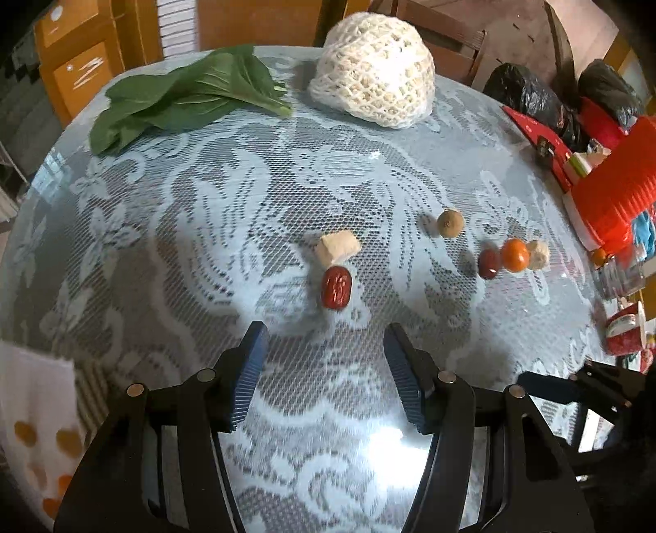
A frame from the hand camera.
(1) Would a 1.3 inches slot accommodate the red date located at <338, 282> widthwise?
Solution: yes
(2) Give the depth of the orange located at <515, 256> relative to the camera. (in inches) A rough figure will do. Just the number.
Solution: 7
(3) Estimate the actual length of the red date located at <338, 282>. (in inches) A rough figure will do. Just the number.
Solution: 1
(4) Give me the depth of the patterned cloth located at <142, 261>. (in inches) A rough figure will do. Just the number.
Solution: 6
